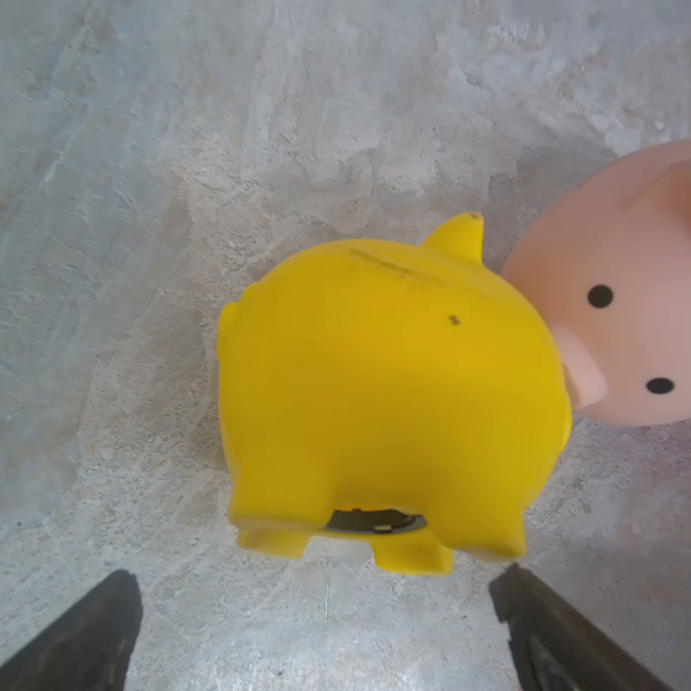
As the gripper's camera sees it, which way, up or down, to aim at the pink pig? Answer: up
how far till the fingertips are even with the pink pig
Give it in centimetres. Leave out the unit. Answer: 6.7
How much do the fingers need to go left or right to get in line with the pink pig in centimetres? Leave out the unit. Count right as positive. Answer: +11.7
